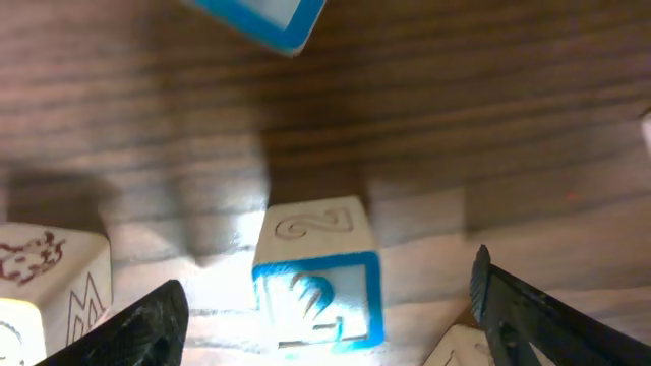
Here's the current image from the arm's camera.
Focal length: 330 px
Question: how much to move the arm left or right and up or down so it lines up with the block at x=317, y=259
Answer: 0.001 m to the left and 0.024 m up

